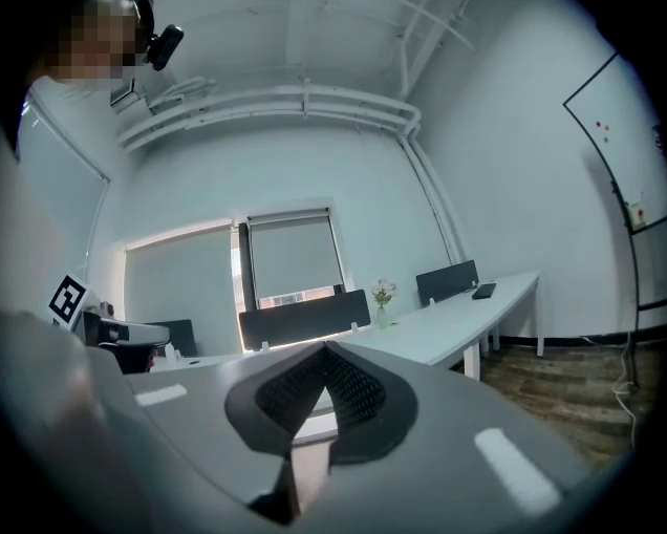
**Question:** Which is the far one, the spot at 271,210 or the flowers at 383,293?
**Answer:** the spot at 271,210

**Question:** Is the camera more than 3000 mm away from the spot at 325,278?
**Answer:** no

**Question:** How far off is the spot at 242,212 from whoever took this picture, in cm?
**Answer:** 111.3 cm

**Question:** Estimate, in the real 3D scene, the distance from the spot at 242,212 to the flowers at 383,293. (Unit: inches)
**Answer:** 46.1 in

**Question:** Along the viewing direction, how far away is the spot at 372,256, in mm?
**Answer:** 1180 mm

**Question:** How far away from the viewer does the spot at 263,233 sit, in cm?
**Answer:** 123.0 cm

